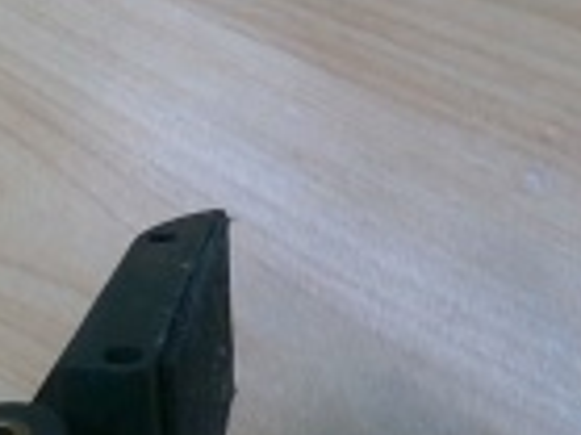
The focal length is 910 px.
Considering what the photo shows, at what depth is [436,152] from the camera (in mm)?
147

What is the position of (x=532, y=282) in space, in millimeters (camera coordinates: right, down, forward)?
(37, 10, 135)

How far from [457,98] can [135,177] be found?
55 mm

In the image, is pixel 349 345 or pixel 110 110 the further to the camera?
pixel 110 110

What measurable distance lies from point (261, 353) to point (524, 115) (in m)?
0.06

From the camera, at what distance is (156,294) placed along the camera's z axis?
0.08 m

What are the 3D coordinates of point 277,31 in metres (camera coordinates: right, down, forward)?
(-0.002, -0.033, 0.162)

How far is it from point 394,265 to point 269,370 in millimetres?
25

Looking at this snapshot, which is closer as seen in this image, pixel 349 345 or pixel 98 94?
pixel 349 345

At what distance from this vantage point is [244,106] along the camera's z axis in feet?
0.50

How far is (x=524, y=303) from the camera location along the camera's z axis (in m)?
0.13

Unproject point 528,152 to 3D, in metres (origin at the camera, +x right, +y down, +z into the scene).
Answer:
(0.039, -0.010, 0.147)

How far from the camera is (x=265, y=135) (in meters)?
0.15

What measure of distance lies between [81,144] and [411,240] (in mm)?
56

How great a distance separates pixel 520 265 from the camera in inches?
5.38

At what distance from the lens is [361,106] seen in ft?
0.50

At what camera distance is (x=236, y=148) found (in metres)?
0.15

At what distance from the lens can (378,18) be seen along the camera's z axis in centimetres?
16.2
